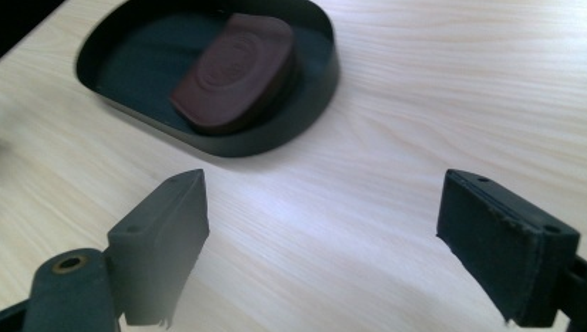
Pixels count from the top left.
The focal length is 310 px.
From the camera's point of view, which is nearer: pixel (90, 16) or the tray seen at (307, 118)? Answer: tray seen at (307, 118)
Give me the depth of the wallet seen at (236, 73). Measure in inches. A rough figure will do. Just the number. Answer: 9
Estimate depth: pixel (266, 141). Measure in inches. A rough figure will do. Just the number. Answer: 9
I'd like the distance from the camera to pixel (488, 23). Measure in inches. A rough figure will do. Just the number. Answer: 9
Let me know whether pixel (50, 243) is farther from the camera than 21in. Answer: Nope.
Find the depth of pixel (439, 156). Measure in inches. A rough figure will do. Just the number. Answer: 8
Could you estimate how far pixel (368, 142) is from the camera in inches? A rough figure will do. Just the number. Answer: 8
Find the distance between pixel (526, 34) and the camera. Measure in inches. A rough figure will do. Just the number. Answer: 9
